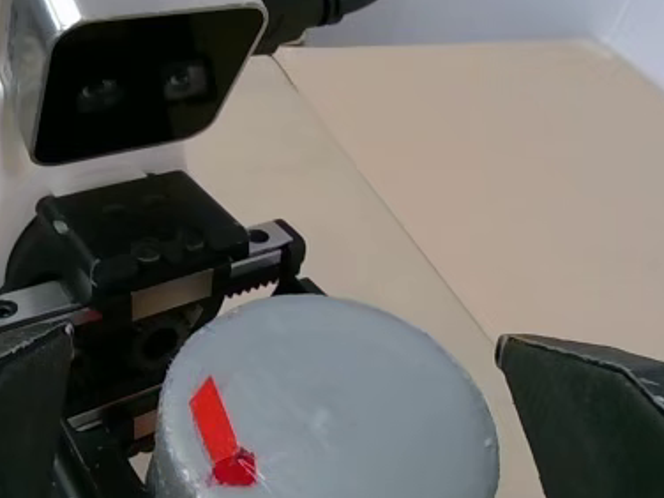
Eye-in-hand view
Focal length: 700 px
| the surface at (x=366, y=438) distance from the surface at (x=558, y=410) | 2.4 centimetres |
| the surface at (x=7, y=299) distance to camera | 13.4 centimetres |
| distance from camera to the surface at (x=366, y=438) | 9.3 centimetres |
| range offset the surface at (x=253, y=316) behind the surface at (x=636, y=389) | 3.0 centimetres |
